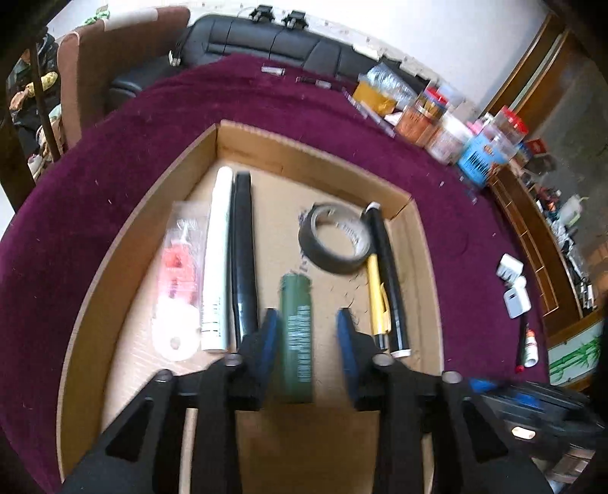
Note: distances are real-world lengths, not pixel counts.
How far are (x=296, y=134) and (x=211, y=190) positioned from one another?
15.5 cm

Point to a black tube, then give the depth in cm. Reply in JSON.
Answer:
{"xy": [243, 258], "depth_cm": 14.1}

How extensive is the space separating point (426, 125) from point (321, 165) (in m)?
0.35

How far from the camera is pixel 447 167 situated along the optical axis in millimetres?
444

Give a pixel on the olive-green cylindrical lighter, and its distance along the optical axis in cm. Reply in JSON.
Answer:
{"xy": [296, 334], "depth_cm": 12.6}

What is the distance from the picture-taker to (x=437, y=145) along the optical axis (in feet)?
1.38

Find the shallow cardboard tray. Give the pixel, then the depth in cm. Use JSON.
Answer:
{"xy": [425, 266], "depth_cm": 16.9}

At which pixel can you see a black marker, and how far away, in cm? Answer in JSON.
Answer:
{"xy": [389, 281], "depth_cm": 17.6}

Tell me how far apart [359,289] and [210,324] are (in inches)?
4.40

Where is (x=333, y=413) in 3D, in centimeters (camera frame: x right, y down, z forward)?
(1.8, 9.7, 12.0)

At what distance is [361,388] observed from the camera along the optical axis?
7.3cm

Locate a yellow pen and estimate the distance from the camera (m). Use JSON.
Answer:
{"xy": [378, 296], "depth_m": 0.167}

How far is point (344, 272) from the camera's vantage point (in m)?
0.17

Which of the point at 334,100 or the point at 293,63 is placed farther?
the point at 293,63

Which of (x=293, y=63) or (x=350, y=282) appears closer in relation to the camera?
(x=350, y=282)

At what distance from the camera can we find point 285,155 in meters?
0.20

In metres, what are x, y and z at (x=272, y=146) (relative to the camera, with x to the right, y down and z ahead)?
(-0.029, -0.099, 0.190)

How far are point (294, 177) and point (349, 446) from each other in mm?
225

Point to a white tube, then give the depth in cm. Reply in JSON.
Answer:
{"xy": [216, 258], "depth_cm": 13.3}

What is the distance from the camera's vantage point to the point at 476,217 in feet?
1.21

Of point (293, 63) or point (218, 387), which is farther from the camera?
point (293, 63)

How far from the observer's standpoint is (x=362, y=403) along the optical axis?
2.74 inches

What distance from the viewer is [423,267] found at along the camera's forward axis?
0.17m
